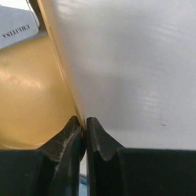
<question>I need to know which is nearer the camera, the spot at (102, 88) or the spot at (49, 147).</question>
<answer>spot at (49, 147)</answer>
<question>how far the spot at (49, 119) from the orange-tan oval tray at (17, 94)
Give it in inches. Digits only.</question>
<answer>1.4</answer>
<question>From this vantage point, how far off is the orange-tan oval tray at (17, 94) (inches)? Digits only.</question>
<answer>5.9</answer>
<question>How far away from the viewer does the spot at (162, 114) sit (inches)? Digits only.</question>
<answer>7.1</answer>
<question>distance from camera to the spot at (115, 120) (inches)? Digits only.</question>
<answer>7.0</answer>
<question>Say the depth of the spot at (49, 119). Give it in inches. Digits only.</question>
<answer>6.4</answer>
